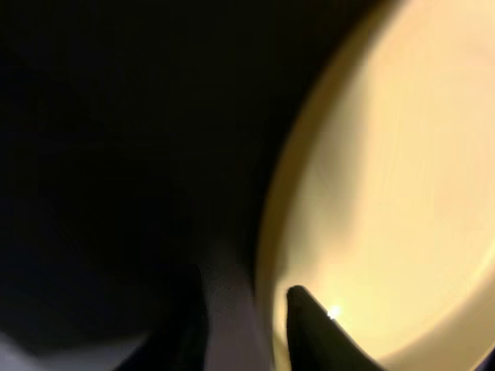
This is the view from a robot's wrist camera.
**Question:** fingertips—the white bowl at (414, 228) distance? A rough figure will do.
**Answer:** 0.08 meters, roughly.

